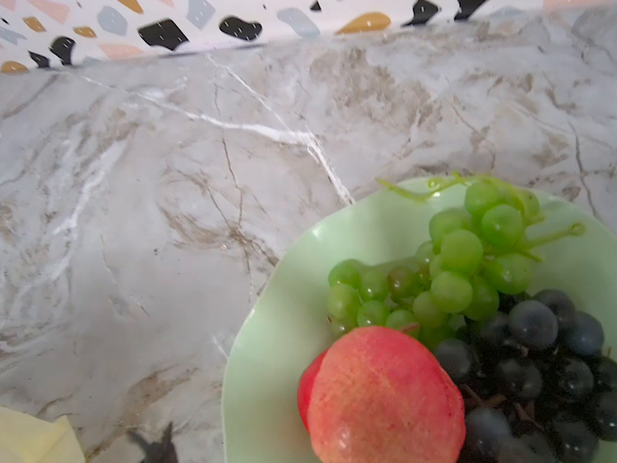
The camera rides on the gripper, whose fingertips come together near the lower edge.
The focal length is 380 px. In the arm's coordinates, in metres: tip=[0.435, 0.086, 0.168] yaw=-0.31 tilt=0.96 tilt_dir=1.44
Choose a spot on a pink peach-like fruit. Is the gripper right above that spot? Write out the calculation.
Pink peach-like fruit: at (383, 419)
Where the gripper would land: (367, 461)
Offset right in the image ≈ 0.007 m
Offset up in the image ≈ 0.012 m
Image right, in the arm's axes = (cos(yaw), sin(yaw)) = (cos(-0.31), sin(-0.31)) = (0.952, -0.305)
Image up, in the arm's axes = (-sin(yaw), cos(yaw)) = (0.305, 0.952)
Move = offset right × image right + offset up × image up = 0.007 × (0.952, -0.305) + 0.012 × (0.305, 0.952) = (0.010, 0.009) m
New position = tip + move = (0.435, 0.086) + (0.010, 0.009) = (0.445, 0.095) m
Distance to move = √(0.010² + 0.009²) = 0.013 m
Lined up (within 0.02 m)? 0.013 < 0.02, so yes
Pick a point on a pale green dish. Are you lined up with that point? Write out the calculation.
Pale green dish: at (267, 376)
Where the gripper would land: (367, 461)
Offset right in the image ≈ -0.065 m
Offset up in the image ≈ 0.037 m
Image right, in the arm's axes = (cos(yaw), sin(yaw)) = (cos(-0.31), sin(-0.31)) = (0.952, -0.305)
Image up, in the arm's axes = (-sin(yaw), cos(yaw)) = (0.305, 0.952)
Move = offset right × image right + offset up × image up = -0.065 × (0.952, -0.305) + 0.037 × (0.305, 0.952) = (-0.051, 0.055) m
New position = tip + move = (0.435, 0.086) + (-0.051, 0.055) = (0.384, 0.141) m
Distance to move = √((-0.051)² + 0.055²) = 0.075 m
Lined up (within 0.02 m)? 0.075 ≥ 0.02, so no
